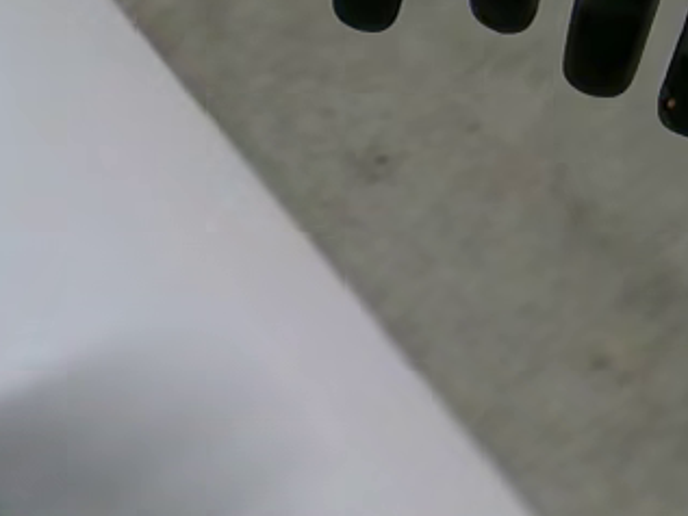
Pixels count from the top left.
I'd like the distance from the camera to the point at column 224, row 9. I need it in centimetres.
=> 61.8 cm
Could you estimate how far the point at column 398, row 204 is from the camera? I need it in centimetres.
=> 60.0 cm
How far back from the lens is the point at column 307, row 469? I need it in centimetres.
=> 41.2 cm
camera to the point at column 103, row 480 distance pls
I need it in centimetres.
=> 30.4 cm
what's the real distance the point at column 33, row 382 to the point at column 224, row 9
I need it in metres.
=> 0.380 m
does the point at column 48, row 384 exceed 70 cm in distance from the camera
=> nope
